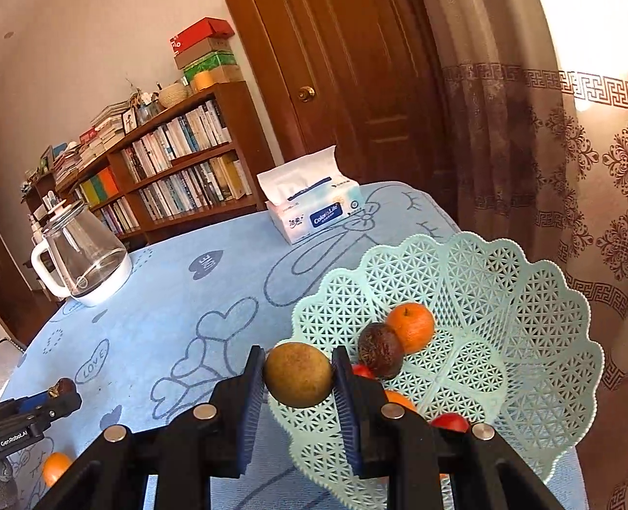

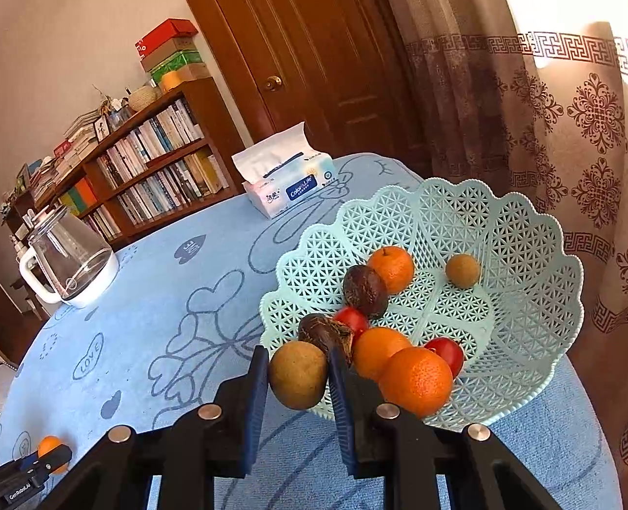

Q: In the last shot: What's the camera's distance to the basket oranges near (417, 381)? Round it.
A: I'd estimate 12 cm.
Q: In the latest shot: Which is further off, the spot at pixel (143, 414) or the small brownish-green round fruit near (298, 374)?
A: It's the spot at pixel (143, 414).
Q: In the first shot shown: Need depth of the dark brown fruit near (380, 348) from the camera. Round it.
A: 19 cm from the camera.
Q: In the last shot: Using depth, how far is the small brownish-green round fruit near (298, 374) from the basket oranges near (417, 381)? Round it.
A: It comes to 6 cm.
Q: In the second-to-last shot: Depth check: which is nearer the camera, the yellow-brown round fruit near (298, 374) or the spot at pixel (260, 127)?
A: The yellow-brown round fruit near (298, 374) sits closer.
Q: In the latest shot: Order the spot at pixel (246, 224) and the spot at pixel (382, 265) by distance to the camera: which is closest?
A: Looks like the spot at pixel (382, 265).
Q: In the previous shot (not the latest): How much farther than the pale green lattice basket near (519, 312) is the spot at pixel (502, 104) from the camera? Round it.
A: About 42 cm.
